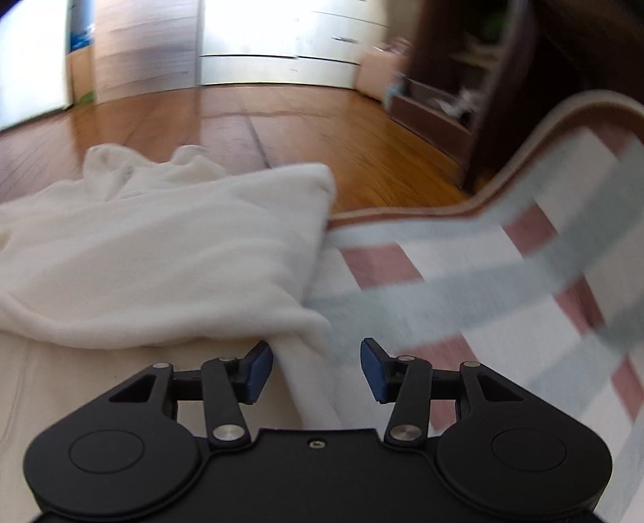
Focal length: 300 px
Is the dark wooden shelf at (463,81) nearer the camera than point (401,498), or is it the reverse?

Point (401,498).

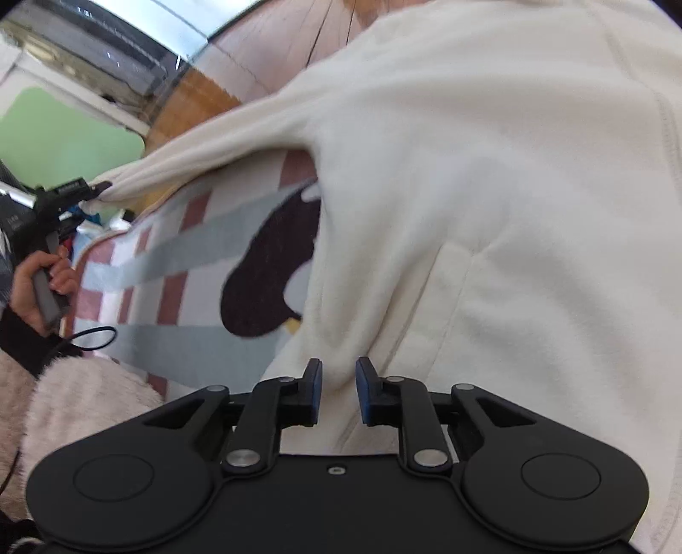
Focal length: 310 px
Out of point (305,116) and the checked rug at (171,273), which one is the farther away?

The checked rug at (171,273).

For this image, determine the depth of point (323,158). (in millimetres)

231 mm.

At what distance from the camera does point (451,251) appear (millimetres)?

157 mm.

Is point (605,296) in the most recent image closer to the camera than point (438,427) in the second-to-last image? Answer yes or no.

Yes.

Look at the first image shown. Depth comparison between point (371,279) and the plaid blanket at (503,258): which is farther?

The plaid blanket at (503,258).

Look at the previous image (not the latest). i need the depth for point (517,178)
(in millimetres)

357 mm.

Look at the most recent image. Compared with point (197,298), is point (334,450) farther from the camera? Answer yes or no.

No.

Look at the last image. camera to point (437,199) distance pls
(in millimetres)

166 mm.

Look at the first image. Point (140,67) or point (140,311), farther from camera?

Point (140,67).

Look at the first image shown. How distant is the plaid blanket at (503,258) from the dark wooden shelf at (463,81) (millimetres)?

772 mm.

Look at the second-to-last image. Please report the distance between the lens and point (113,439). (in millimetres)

47 mm.

